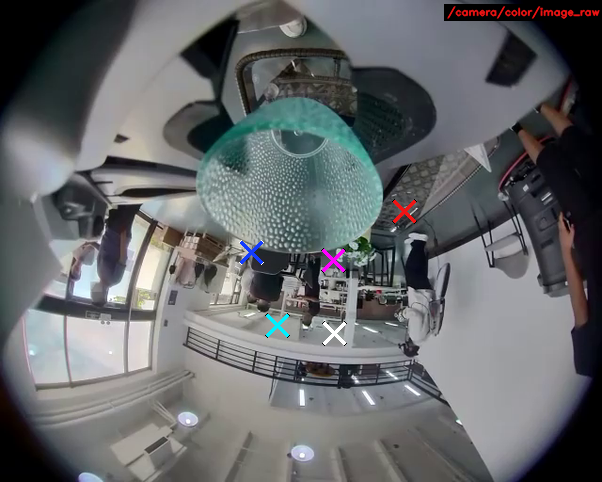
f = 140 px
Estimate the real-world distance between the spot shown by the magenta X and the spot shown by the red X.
Approx. 3.06 m

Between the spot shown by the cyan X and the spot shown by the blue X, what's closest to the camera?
The spot shown by the blue X

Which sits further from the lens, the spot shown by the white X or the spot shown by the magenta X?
The spot shown by the white X

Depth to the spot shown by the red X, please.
Approx. 0.46 m

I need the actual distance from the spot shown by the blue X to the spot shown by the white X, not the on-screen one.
Approx. 4.51 m

